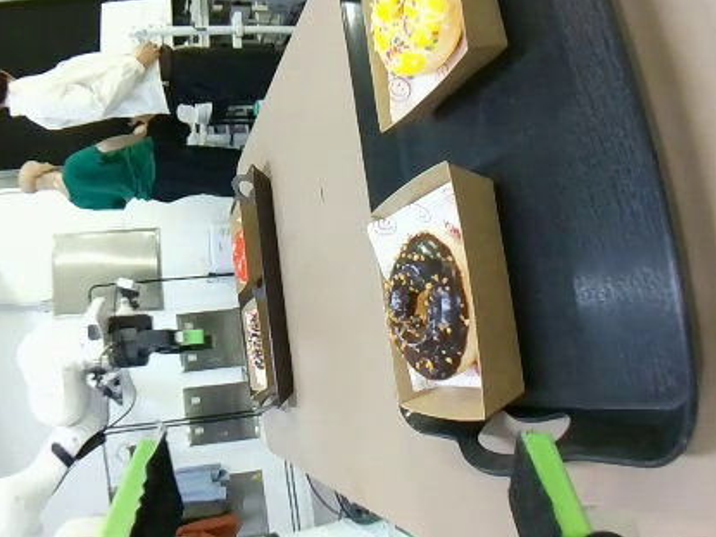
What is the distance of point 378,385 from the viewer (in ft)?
1.88

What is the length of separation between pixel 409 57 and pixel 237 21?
311.9 centimetres

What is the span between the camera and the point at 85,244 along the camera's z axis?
4.05m

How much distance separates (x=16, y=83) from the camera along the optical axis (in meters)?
2.23

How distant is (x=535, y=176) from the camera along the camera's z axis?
318mm

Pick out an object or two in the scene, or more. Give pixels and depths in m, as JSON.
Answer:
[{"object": "boxed chocolate donut", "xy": [430, 303], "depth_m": 0.372}, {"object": "boxed yellow-iced donut", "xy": [414, 2], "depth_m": 0.358}]

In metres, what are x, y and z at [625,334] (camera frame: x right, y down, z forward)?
(0.120, 0.029, 0.264)

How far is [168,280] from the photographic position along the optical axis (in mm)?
4200

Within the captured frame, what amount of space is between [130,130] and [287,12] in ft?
3.98

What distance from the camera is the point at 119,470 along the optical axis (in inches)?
151.89

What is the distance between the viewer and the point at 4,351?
3.75 m

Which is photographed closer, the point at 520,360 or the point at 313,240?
the point at 520,360

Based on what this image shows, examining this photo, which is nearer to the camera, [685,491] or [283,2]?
[685,491]

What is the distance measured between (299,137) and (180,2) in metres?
3.22

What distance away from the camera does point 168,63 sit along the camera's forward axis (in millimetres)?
2327

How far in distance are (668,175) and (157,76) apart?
234.9cm

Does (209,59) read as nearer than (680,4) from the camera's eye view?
No

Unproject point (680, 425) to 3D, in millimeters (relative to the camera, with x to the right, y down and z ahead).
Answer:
(124, 59, 213)
